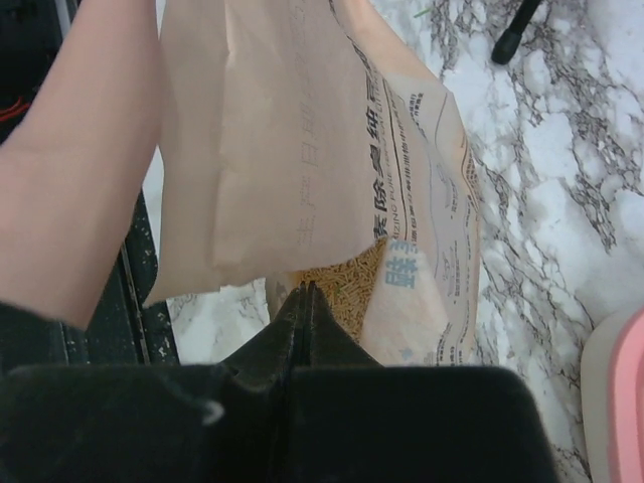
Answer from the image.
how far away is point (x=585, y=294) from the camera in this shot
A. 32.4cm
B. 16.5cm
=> A
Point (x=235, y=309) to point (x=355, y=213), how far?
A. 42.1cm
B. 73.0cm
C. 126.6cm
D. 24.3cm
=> D
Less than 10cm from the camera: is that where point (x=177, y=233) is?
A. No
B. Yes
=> B
